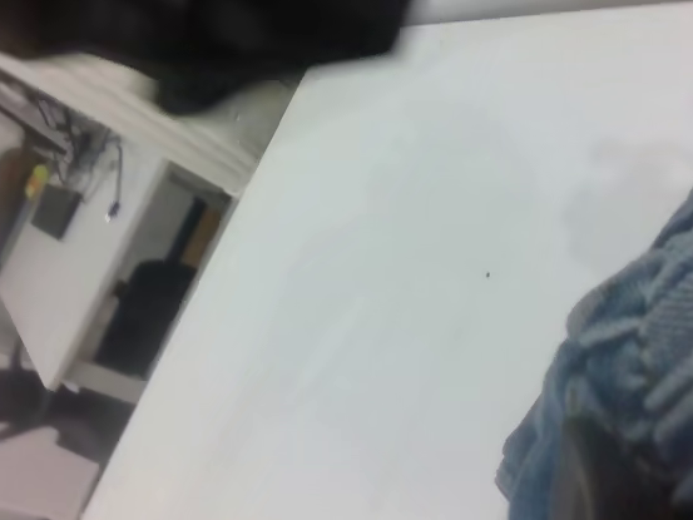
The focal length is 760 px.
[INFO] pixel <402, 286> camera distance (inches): 19.5
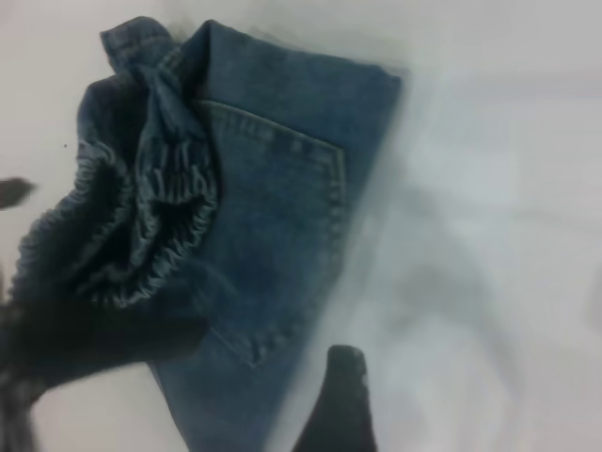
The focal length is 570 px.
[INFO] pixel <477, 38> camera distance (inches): 9.6
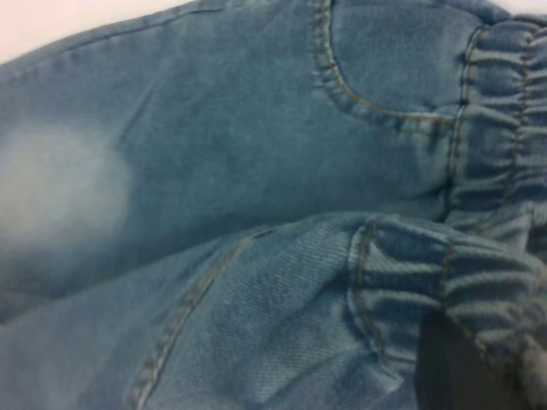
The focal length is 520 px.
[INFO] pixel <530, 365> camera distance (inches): 4.1
